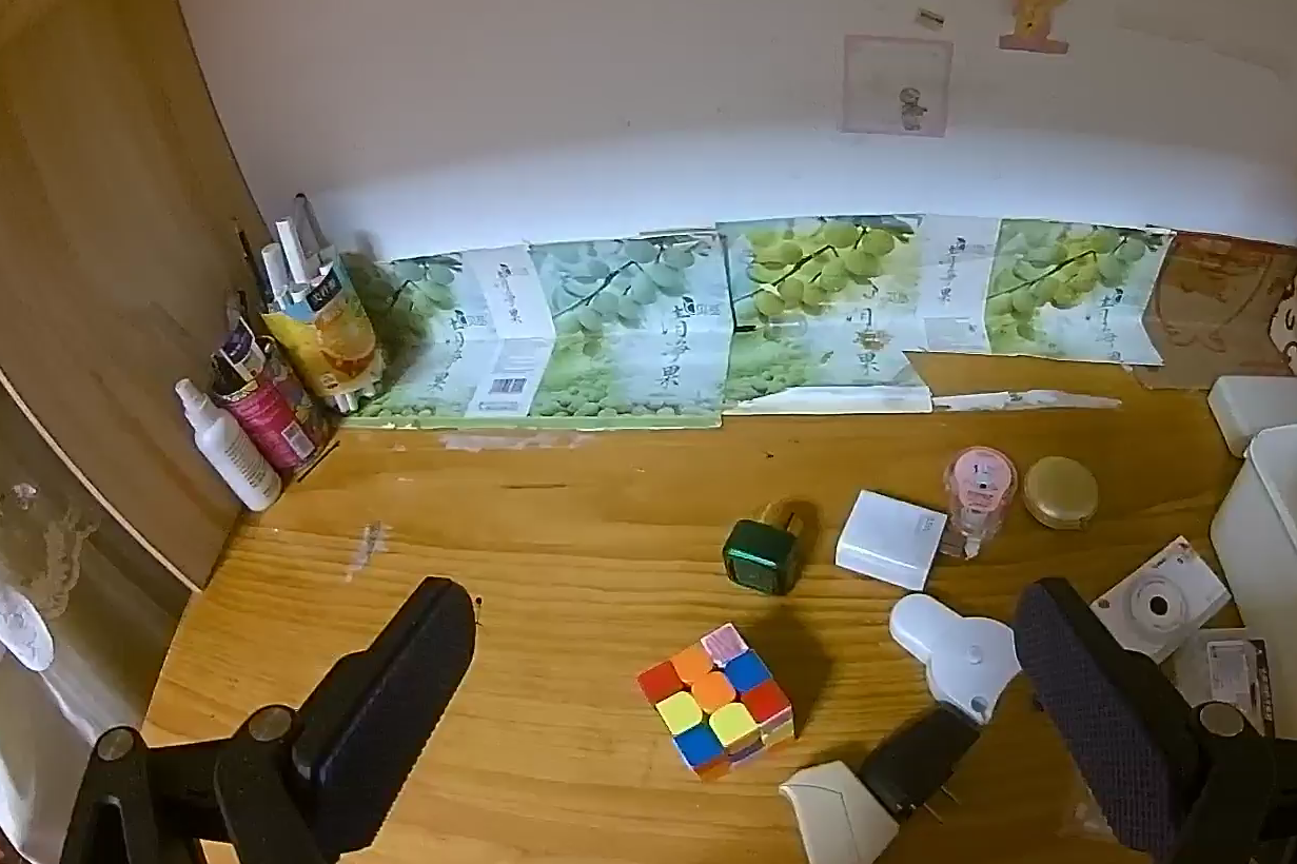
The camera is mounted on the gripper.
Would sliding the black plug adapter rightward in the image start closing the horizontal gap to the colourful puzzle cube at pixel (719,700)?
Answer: no
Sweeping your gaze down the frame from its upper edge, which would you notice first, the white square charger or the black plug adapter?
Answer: the white square charger
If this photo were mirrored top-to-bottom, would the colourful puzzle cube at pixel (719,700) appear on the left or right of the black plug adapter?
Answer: left
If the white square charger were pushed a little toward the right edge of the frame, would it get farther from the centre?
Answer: yes
